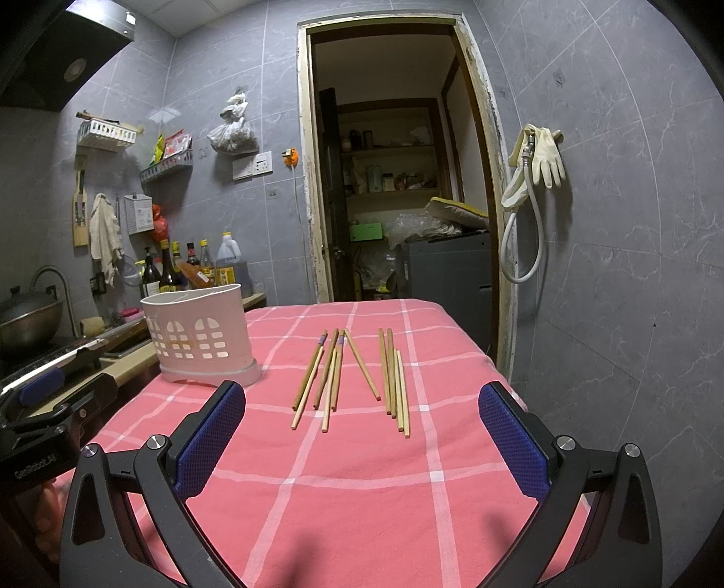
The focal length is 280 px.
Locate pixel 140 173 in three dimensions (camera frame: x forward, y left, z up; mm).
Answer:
(852, 971, 571)

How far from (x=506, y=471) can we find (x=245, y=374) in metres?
0.321

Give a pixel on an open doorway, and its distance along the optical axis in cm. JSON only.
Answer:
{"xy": [398, 195], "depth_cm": 217.2}

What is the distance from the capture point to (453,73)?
4.413 ft

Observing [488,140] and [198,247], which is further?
[198,247]

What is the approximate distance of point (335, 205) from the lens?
5.579 feet

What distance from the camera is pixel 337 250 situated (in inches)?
66.97

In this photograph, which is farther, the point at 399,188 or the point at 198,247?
the point at 399,188

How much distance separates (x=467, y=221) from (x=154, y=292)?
4.909ft

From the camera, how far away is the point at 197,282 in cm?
87.2

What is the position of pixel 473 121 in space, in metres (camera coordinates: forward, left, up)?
(1.326, -0.690, 1.094)

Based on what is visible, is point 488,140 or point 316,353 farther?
point 488,140

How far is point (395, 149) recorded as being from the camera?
2037 millimetres

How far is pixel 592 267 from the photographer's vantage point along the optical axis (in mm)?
574

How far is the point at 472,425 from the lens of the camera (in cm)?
21.2

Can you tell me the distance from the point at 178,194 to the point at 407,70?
193.6 centimetres

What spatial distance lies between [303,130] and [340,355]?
2.970 ft

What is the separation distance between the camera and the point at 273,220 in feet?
3.225
